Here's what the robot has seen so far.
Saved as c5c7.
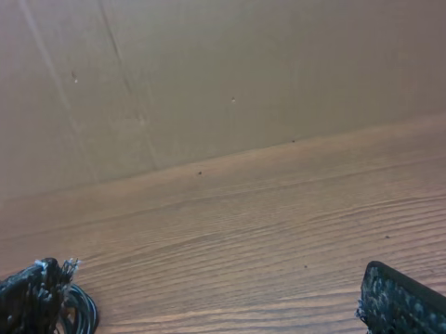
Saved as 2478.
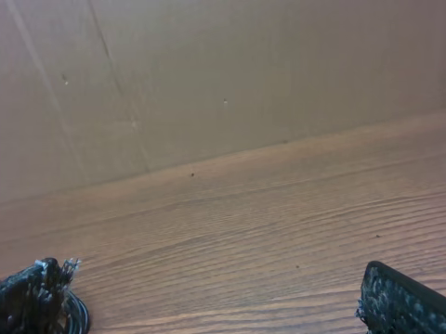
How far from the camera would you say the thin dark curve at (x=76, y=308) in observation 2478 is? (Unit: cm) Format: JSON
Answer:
{"answer_cm": 32.0}
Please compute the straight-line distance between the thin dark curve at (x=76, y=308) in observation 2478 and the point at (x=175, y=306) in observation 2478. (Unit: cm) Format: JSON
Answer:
{"answer_cm": 10.7}
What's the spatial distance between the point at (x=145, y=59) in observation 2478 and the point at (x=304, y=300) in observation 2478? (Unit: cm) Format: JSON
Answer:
{"answer_cm": 48.0}
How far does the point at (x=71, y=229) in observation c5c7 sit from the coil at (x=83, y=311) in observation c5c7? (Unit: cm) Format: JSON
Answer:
{"answer_cm": 23.2}
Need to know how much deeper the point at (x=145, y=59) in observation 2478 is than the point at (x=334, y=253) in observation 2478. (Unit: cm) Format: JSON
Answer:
{"answer_cm": 22.4}
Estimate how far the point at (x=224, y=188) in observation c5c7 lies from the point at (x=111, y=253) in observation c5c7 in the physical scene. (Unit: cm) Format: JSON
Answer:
{"answer_cm": 20.6}
